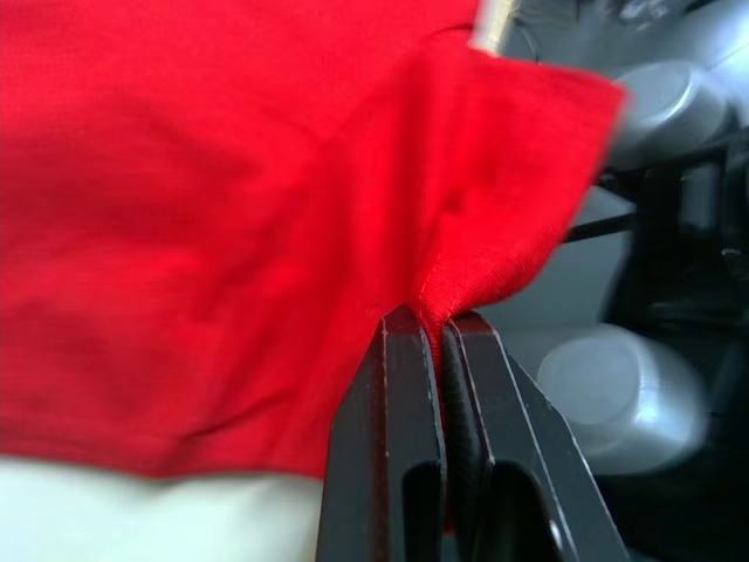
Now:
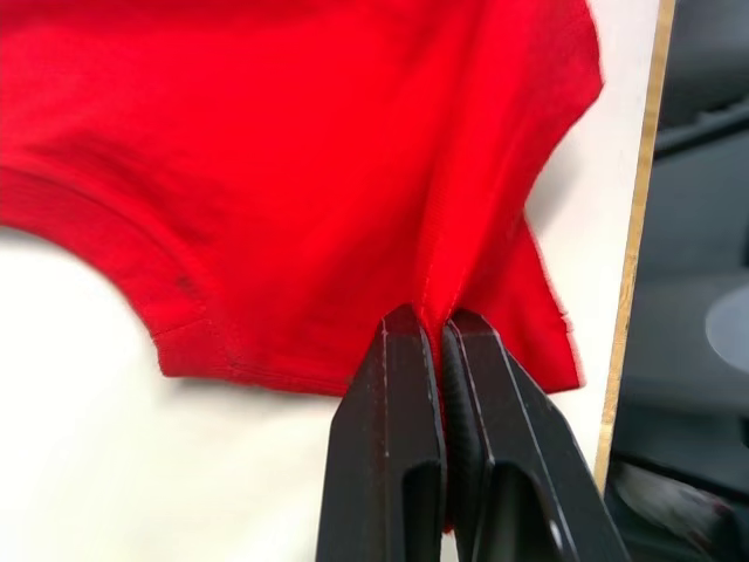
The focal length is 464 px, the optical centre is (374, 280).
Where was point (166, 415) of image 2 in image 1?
out of view
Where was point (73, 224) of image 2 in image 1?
out of view
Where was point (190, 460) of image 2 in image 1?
out of view
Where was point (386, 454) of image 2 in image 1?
on the gripper
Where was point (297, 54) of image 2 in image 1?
out of view
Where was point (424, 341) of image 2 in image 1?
on the gripper
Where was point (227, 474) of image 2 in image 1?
out of view
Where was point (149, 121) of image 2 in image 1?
out of view
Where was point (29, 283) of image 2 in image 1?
out of view
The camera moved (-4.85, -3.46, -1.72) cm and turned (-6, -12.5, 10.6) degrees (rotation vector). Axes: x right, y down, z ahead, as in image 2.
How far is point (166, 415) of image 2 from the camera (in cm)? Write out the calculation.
Match in image 1: out of view, so can't triangulate
Estimated depth ~ 13.6 cm
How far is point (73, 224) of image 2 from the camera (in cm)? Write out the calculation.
Match in image 1: out of view, so can't triangulate
Estimated depth ~ 13.5 cm
